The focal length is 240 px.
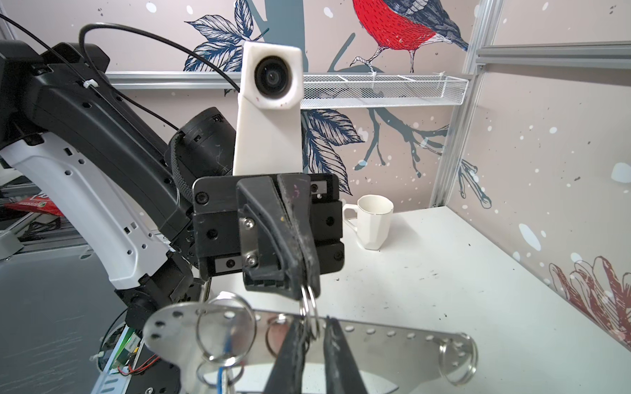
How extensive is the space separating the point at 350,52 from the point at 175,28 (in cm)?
38.5

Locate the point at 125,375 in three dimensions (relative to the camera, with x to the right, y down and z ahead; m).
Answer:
(-0.288, 0.253, 0.366)

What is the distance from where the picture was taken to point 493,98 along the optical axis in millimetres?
629

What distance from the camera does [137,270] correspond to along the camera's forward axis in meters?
0.32

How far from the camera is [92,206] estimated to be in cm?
28.5

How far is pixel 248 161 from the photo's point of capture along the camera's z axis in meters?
0.16

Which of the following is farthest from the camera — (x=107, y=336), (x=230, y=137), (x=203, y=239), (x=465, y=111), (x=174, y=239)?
(x=465, y=111)

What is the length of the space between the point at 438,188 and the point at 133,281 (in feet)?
2.74

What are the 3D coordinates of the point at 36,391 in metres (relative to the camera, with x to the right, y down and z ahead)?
(-0.404, 0.264, 0.350)

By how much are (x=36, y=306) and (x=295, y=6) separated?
0.77m

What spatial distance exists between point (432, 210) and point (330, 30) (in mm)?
564

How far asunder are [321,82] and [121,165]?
437mm

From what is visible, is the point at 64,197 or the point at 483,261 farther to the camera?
the point at 483,261

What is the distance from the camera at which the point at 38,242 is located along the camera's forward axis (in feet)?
2.02

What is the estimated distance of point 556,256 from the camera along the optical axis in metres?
0.53

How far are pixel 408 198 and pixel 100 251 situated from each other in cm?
78.6

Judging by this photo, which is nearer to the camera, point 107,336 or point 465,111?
point 107,336

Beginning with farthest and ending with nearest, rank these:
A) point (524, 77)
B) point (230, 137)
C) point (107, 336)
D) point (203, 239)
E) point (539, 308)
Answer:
point (524, 77) > point (539, 308) > point (107, 336) > point (230, 137) > point (203, 239)

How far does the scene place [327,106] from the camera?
54.4cm

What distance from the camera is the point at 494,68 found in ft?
2.02

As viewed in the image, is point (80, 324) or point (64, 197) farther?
point (80, 324)

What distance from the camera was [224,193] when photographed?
0.484 ft

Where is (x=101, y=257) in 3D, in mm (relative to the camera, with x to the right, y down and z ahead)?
(-274, 73, 307)
